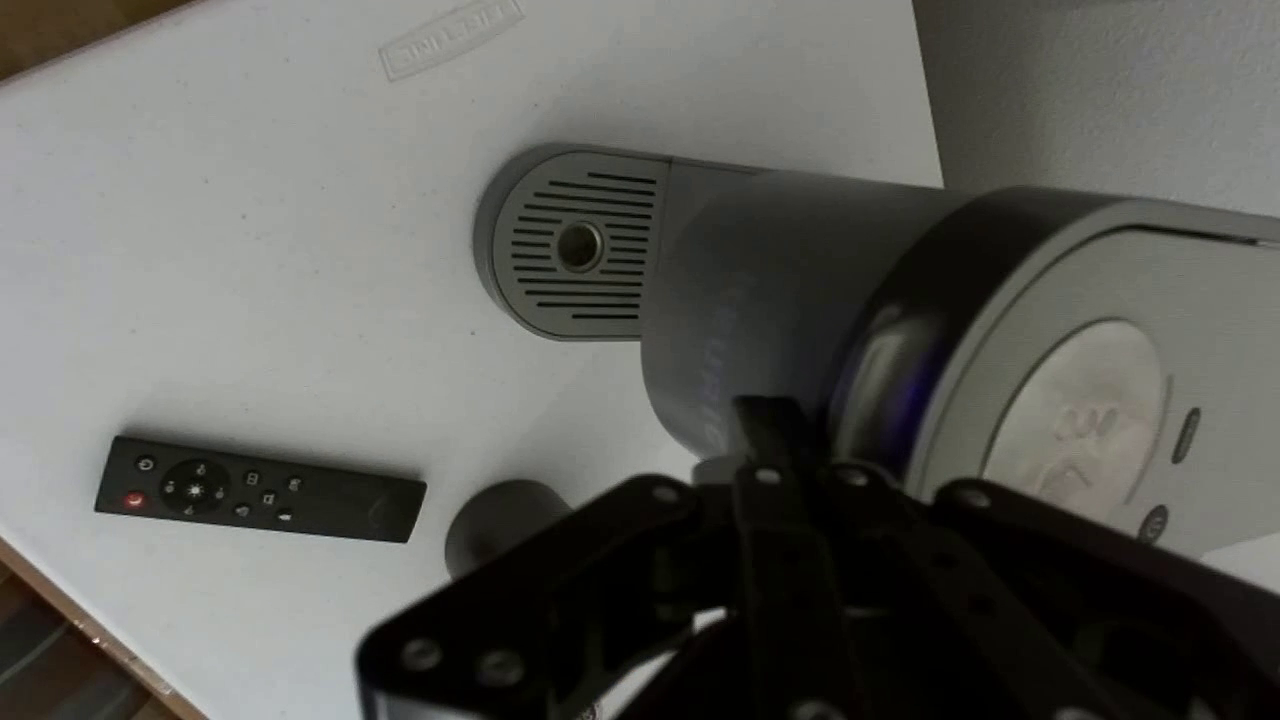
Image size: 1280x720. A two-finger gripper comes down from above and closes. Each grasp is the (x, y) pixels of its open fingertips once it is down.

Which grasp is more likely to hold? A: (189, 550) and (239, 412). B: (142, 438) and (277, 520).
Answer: A

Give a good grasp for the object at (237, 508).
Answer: [[260, 540], [292, 438]]

